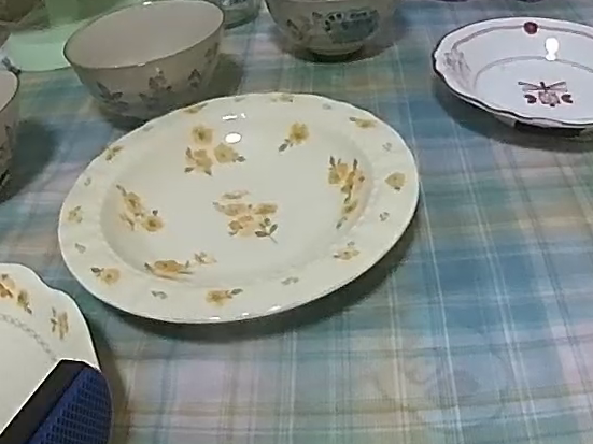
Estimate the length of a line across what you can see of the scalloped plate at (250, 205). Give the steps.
Physical size ≈ 20.2 cm
Edge pixels: (59, 237), (418, 178)
Size in pixels = √((418 − 59)² + (237 − 178)²) = 364 px
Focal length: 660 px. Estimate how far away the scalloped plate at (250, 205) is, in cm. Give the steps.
Depth = focal length × physical size / size in pixels = 660 × 20.2 / 364 = 36.6 cm
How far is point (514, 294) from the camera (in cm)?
33.5
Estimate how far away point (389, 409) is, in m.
0.282
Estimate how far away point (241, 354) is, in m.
0.305
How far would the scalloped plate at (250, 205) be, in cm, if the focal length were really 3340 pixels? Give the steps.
Depth = focal length × physical size / size in pixels = 3340 × 20.2 / 364 = 185.4 cm
